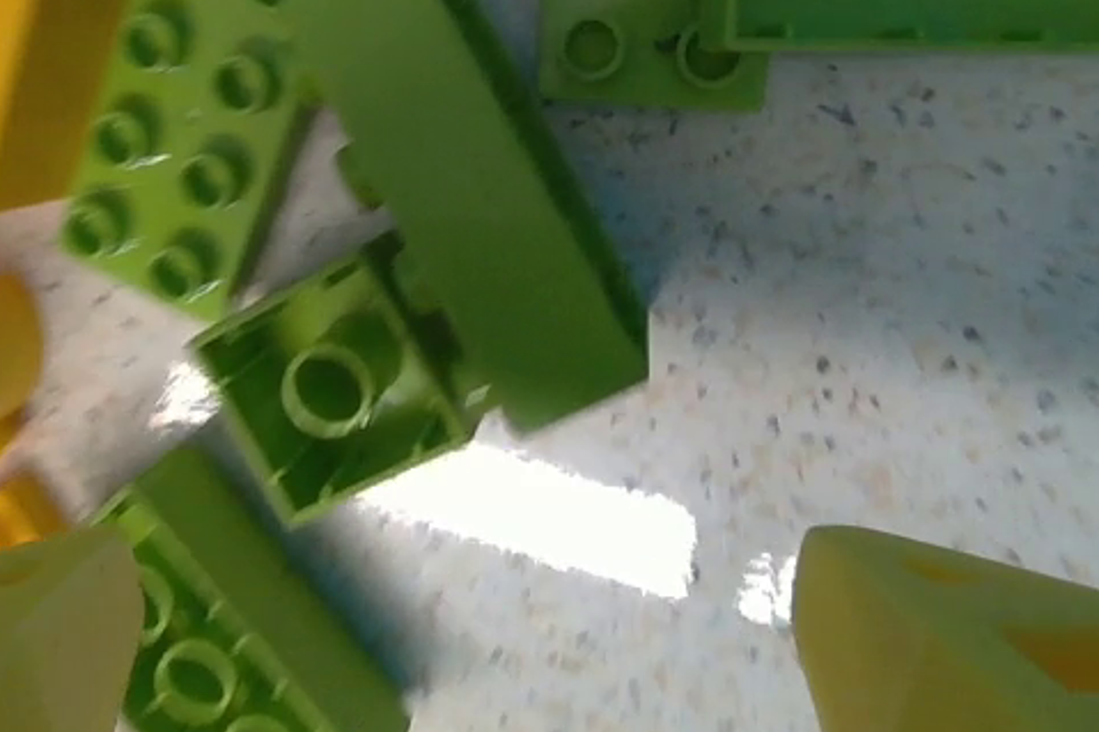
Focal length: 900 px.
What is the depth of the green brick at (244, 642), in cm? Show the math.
True size: about 3.5 cm
Endpoints: (136, 731), (309, 591)
Size in the image = sqrt((309 - 136)^2 + (731 - 591)^2) = 223 px
Depth = focal length * true size / size in the image = 900 * 3.5 / 223 = 14.1 cm
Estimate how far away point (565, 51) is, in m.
0.125
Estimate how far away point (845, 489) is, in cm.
13.8
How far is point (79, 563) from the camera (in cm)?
8.0
